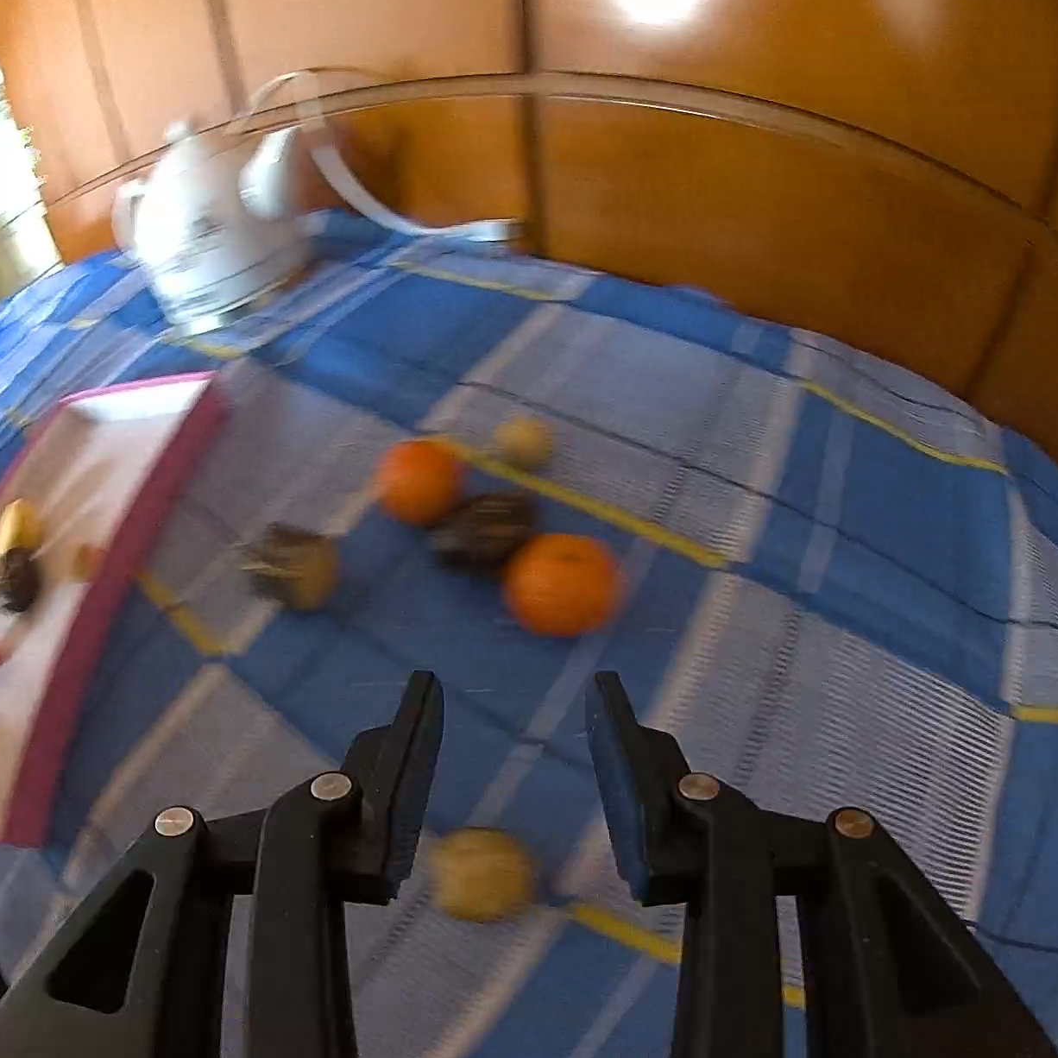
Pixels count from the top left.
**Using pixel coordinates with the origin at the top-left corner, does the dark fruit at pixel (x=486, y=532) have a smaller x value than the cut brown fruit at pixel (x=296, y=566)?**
No.

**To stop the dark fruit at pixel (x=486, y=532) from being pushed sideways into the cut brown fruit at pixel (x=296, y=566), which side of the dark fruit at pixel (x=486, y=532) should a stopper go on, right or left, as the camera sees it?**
Left.

